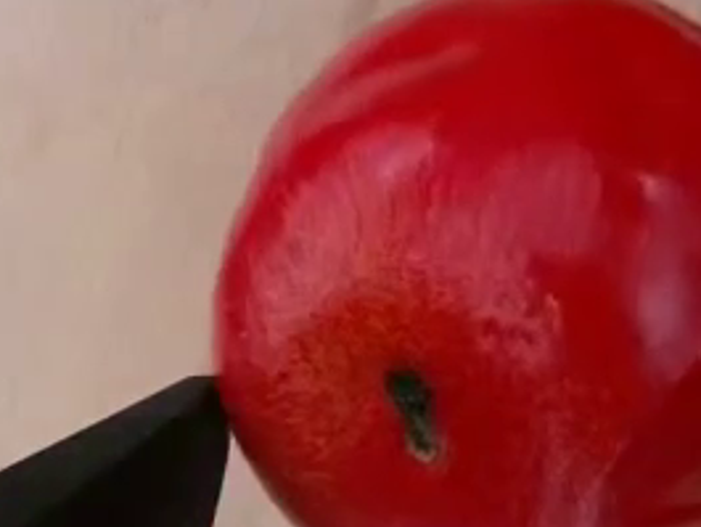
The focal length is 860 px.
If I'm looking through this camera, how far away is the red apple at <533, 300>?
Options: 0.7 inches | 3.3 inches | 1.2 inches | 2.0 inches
3.3 inches
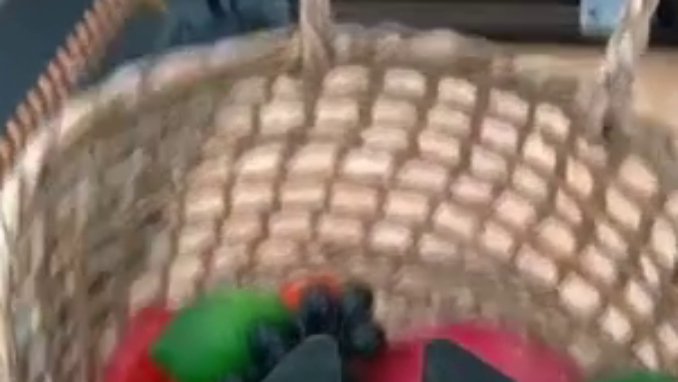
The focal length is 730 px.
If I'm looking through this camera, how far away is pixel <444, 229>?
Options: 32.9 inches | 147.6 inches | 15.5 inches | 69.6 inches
15.5 inches
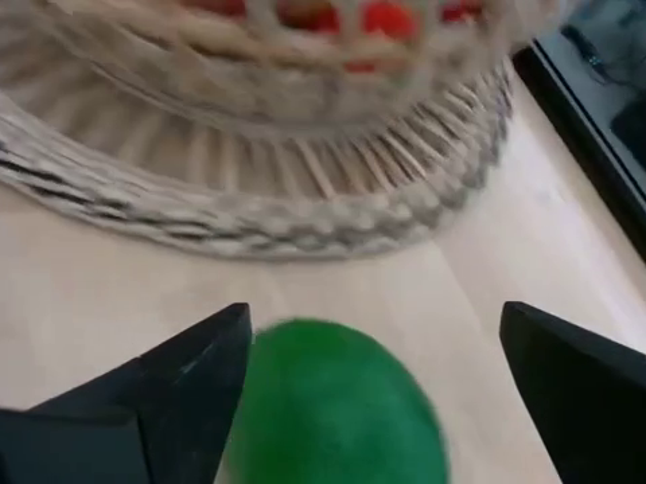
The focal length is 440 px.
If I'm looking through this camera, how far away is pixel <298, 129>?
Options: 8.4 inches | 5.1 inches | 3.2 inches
8.4 inches
